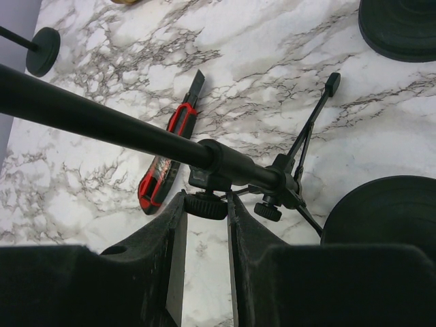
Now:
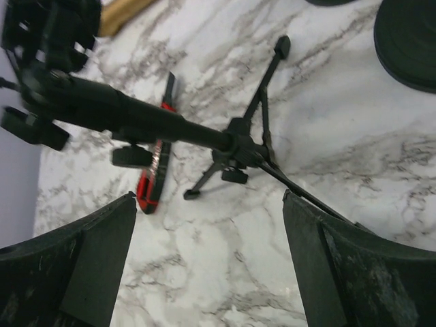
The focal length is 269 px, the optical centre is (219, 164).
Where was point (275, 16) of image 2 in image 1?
[330, 48]
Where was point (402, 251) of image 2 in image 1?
on the gripper
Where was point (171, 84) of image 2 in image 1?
[198, 84]
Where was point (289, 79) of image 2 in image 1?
[334, 119]
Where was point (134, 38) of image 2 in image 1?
[157, 15]
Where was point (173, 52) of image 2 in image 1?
[204, 47]
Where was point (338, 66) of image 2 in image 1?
[389, 123]
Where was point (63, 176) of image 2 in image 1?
[43, 143]
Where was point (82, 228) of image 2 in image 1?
on the gripper
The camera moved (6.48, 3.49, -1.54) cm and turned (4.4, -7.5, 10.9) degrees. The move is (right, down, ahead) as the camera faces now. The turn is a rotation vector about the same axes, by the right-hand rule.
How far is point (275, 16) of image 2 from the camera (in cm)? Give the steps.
Same point in image 1: (330, 48)
Lens distortion: small
Without the rotation = (330, 48) rotated by (-4.4, 7.5, -10.9) degrees = (346, 43)
Disparity in x = 346 - 275 = 71 px
Pixels from centre = 346 - 219 = 127 px
Depth = (focal length · move right - pixels from centre · move ahead) / disparity = (269 · 6.48 - 127 · (-1.54)) / 71 = (1743.12 - (-195.58)) / 71 = 1938.7 / 71 = 27.3 cm
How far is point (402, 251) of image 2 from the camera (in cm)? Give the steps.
Same point in image 1: it moves with the camera, so can't triangulate
Depth by eye ≈ 7.0 cm
